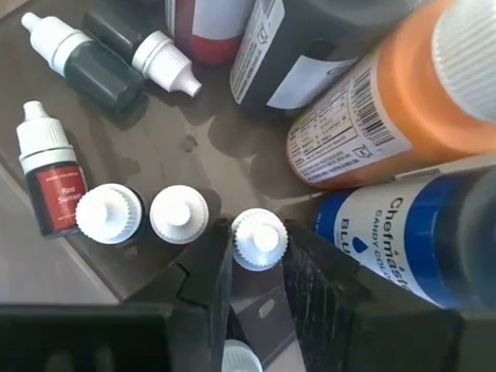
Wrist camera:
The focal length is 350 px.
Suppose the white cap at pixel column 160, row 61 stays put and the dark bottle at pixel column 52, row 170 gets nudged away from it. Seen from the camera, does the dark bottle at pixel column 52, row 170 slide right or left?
Left

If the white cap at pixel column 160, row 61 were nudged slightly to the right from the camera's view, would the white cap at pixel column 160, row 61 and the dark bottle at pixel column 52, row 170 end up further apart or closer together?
Further apart

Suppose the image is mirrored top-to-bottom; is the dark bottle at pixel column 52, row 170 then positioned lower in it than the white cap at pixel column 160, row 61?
No

